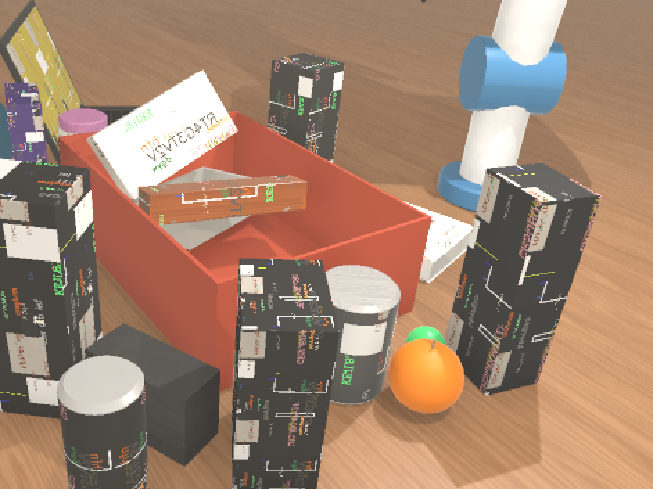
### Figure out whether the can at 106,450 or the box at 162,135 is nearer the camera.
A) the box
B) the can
B

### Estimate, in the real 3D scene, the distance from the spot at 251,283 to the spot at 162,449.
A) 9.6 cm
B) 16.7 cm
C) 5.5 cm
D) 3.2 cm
B

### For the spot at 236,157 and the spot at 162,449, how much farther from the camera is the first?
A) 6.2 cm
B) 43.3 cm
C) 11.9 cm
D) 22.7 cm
B

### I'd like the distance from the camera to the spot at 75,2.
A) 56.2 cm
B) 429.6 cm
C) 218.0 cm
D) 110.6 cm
C

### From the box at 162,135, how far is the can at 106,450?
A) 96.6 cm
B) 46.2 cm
B

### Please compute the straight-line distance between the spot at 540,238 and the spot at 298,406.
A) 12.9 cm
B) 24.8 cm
B

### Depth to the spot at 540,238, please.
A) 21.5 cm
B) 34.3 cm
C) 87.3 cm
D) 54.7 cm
D

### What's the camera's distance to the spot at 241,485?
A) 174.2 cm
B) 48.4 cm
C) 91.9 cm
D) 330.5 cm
B

